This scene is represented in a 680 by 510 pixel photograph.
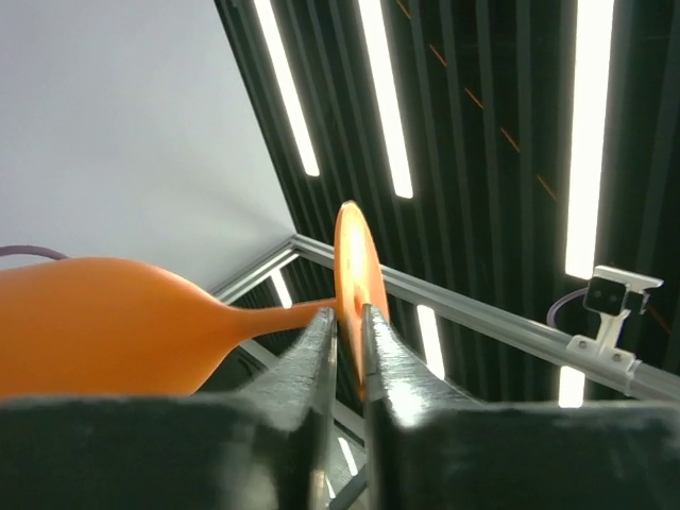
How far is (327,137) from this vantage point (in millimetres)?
2356

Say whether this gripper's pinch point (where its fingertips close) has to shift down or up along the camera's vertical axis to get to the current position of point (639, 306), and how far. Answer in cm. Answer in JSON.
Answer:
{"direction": "down", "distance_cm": 3.9}

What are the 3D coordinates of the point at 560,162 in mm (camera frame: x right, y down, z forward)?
(799, -337, 1629)

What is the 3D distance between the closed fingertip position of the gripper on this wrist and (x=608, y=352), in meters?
0.499

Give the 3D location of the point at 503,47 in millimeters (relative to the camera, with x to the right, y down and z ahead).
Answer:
(559, -713, 1549)

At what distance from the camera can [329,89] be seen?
2.165 m

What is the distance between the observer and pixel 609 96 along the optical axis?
4.458 feet

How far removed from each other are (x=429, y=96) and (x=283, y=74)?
85.7cm

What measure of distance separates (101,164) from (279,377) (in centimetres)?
71.1

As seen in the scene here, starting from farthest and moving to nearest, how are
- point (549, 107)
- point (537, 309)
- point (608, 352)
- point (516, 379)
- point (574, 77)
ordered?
1. point (516, 379)
2. point (537, 309)
3. point (549, 107)
4. point (574, 77)
5. point (608, 352)

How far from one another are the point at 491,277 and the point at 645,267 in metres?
0.713

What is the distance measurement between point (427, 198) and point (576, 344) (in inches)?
64.65

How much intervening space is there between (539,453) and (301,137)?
2518 millimetres

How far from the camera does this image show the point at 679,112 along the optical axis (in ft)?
4.168

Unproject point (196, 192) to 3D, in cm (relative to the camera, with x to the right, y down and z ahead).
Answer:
(-24.9, -10.7, 80.3)

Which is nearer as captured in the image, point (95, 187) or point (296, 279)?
point (95, 187)

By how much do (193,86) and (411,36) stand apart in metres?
1.228

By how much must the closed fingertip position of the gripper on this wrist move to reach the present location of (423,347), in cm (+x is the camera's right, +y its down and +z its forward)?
(53.0, 57.5, 276.4)

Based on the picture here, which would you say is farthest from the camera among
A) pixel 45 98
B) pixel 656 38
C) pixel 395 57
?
pixel 395 57

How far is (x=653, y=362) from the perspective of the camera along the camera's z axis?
180.8 centimetres

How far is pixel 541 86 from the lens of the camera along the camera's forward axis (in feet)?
5.035

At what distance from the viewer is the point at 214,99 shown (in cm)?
77.5

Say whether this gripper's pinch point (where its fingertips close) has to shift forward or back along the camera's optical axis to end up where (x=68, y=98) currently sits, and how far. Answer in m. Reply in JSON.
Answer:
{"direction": "forward", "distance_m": 0.491}

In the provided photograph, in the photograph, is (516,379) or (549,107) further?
(516,379)

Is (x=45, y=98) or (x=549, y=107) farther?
(x=549, y=107)

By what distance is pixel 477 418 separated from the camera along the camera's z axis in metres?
0.033

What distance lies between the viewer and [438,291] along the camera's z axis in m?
0.699
